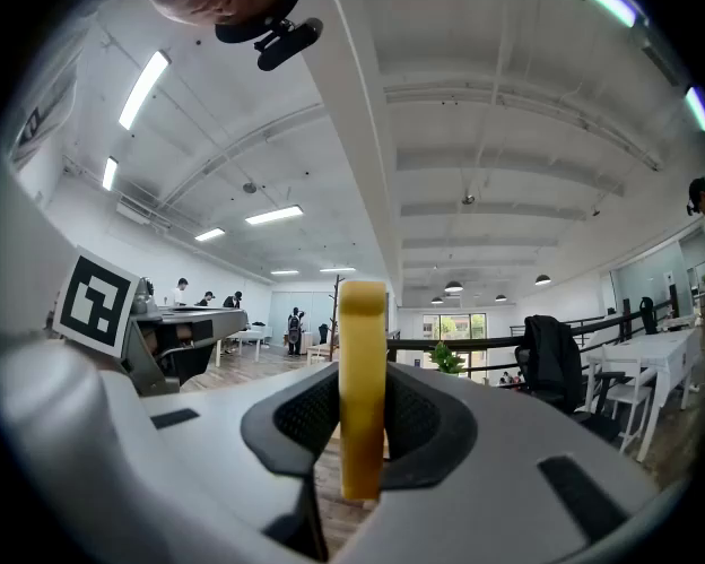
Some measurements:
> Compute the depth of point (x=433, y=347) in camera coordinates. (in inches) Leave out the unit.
50.5
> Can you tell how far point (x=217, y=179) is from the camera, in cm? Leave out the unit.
284.6
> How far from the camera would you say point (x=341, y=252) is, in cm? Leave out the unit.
625.8
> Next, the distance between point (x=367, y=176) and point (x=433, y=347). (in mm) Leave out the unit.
1450
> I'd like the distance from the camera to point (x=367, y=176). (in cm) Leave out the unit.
116.5
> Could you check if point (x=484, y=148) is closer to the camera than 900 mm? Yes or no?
no
